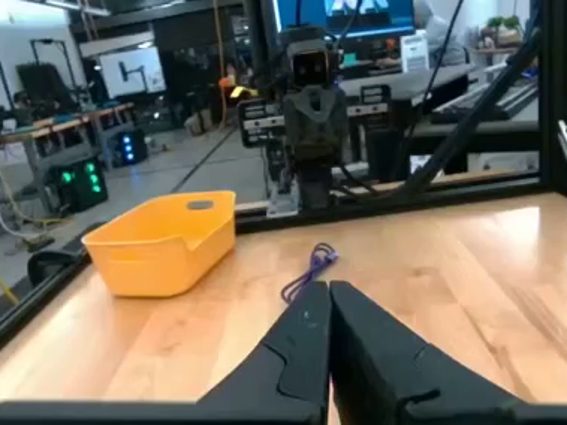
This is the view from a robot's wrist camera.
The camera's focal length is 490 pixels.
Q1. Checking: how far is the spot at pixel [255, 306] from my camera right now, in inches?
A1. 20.6

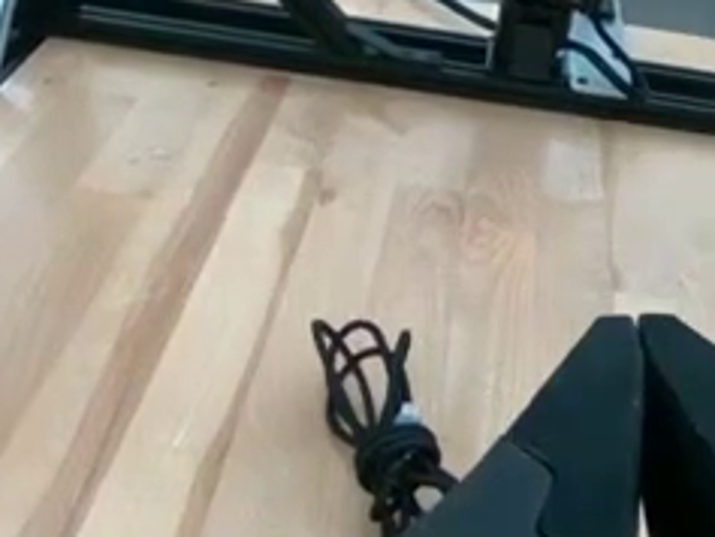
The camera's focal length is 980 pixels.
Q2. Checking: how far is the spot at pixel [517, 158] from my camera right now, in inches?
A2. 26.6

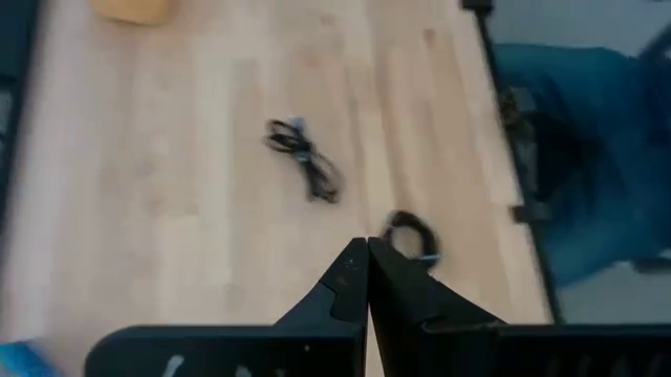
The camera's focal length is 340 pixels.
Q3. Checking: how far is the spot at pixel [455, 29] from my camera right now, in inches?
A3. 22.4

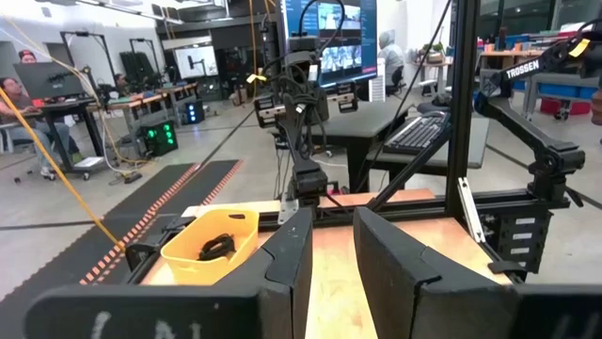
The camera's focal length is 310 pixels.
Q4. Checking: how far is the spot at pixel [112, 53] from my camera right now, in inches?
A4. 185.3

